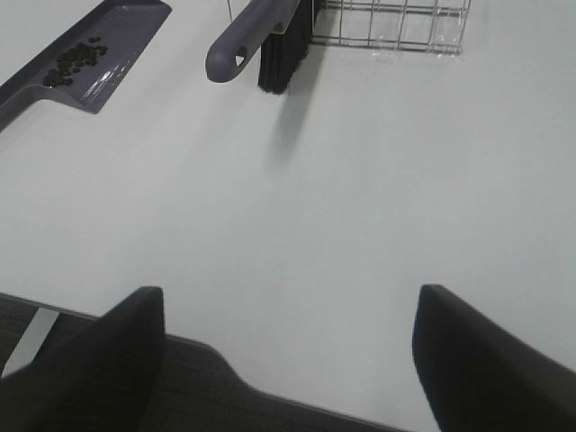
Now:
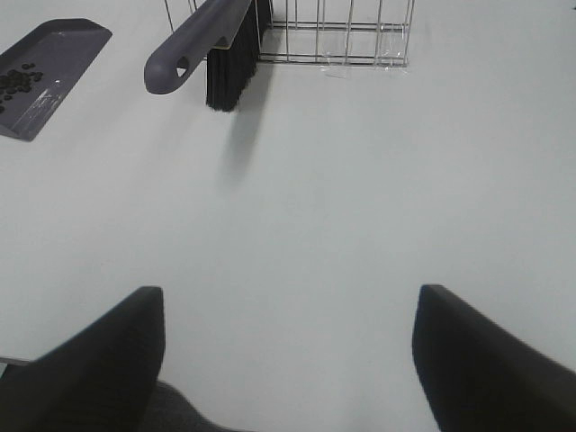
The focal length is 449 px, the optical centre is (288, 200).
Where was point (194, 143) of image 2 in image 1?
[245, 124]
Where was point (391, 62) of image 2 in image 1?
[445, 49]
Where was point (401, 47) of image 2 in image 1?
[457, 33]
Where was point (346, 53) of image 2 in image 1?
[400, 38]
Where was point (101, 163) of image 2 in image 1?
[159, 138]
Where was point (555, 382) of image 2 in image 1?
on the gripper
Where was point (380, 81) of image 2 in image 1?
[431, 69]
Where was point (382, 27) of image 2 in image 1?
[439, 11]
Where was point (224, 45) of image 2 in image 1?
[280, 30]
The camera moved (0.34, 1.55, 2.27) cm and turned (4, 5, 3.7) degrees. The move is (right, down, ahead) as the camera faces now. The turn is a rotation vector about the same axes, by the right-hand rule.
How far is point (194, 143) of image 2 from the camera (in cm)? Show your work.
In image 1: (245, 124)
Lens distortion: small
With the camera's turn undone = (245, 124) rotated by (-4, -5, -3.7) degrees = (202, 159)
Shift in y = 159 − 143 = 16 px
Pixels from centre = 159 − 200 = -41 px
Depth = (focal length × move down − pixels from centre × move ahead) / shift = (449 × 1.55 − (-41) × 2.27) / 16 = (695.95 − (-93.07)) / 16 = 789.02 / 16 = 49.3 cm
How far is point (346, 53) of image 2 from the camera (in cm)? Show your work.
In image 1: (400, 38)
Lens distortion: small
With the camera's turn undone = (400, 38) rotated by (-4, -5, -3.7) degrees = (348, 70)
Shift in y = 70 − 53 = 17 px
Pixels from centre = 70 − 200 = -130 px
Depth = (focal length × move down − pixels from centre × move ahead) / shift = (449 × 1.55 − (-130) × 2.27) / 17 = (695.95 − (-295.1)) / 17 = 991.05 / 17 = 58.3 cm
